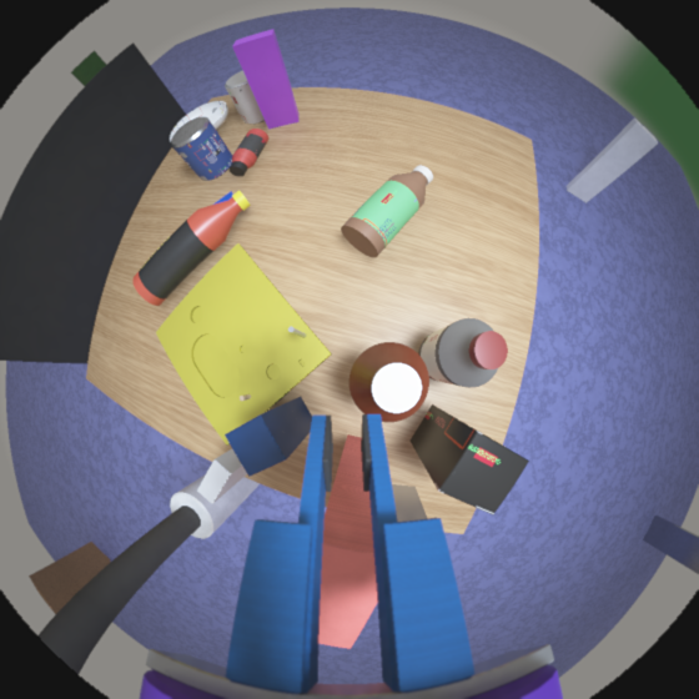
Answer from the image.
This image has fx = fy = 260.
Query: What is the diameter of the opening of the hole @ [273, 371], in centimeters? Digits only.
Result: 2.0
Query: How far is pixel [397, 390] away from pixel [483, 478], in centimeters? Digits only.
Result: 10.9
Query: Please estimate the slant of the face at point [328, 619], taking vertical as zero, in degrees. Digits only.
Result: 90
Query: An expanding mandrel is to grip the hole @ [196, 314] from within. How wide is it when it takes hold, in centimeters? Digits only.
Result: 2.5
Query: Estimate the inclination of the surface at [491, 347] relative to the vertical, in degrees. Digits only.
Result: 90
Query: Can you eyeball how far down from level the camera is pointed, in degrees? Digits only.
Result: 85
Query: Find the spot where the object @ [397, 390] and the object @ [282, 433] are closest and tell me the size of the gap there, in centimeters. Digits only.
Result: 6.9
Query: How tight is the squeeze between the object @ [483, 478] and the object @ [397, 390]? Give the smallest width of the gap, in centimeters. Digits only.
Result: 4.1
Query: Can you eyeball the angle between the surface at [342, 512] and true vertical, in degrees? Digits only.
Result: 0
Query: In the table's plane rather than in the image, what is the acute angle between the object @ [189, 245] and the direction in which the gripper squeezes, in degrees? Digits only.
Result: 37
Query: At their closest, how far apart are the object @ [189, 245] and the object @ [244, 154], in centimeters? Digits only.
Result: 5.9
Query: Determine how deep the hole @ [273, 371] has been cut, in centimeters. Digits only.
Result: 0.5
